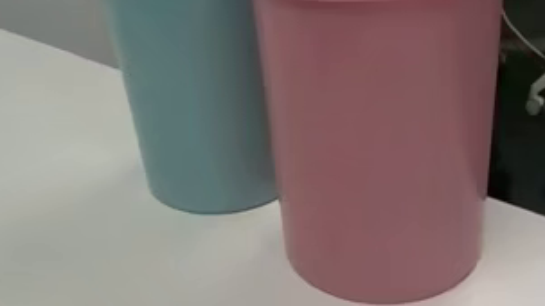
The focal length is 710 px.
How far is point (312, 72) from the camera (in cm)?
41.4
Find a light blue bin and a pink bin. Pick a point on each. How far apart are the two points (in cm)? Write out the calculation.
Light blue bin: at (180, 22), depth ≈ 51.2 cm
Pink bin: at (378, 78), depth ≈ 39.9 cm
Offset in the image plane ≈ 13.5 cm
Depth offset = 51.2 − 39.9 = 11.3 cm
Total distance = √(offset in the image plane² + depth offset²) = √(13.5² + 11.3²) = 17.6 cm
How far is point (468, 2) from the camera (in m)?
0.383
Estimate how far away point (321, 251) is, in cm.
48.5
